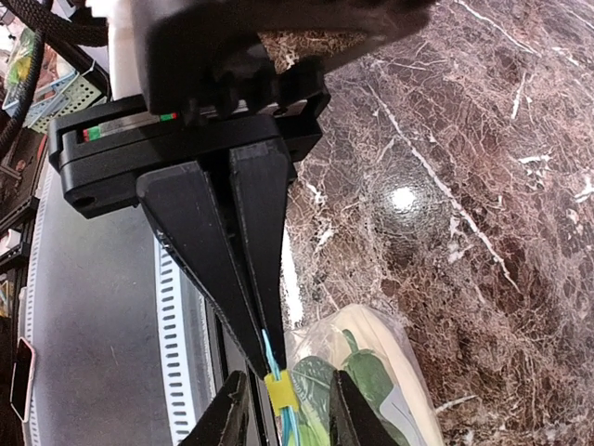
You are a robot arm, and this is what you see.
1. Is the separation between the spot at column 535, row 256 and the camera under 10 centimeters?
nope
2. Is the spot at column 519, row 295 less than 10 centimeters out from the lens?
nope
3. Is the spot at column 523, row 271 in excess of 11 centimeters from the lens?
yep
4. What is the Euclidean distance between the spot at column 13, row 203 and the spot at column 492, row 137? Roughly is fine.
358 centimeters
